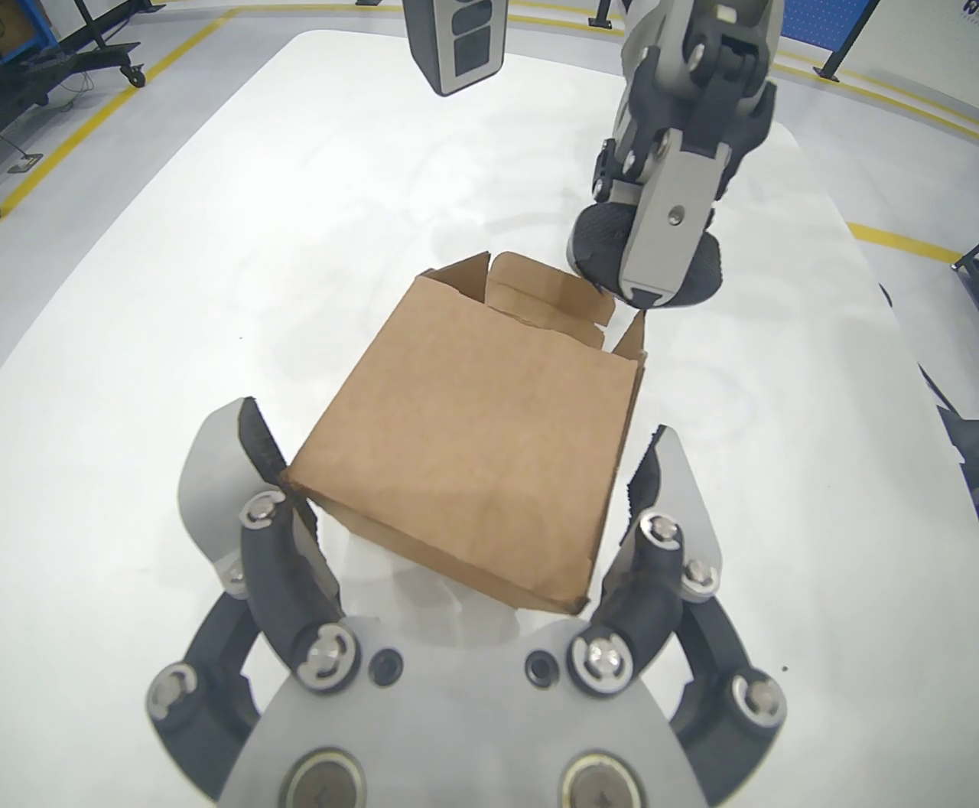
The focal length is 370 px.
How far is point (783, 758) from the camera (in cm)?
13.2
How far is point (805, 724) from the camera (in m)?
0.14
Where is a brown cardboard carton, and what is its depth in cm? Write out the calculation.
Position in the image: (473, 399)
Edge pixels: (362, 357), (615, 474)
Apparent span = √((615 − 362)² + (474 − 357)²) = 279 px
Physical span ≈ 8.0 cm
Distance from the camera = focal length × physical span ÷ apparent span = 370 × 8.0 ÷ 279 = 10.6 cm
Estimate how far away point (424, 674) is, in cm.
5.5
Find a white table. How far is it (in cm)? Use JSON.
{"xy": [229, 253], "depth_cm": 23.2}
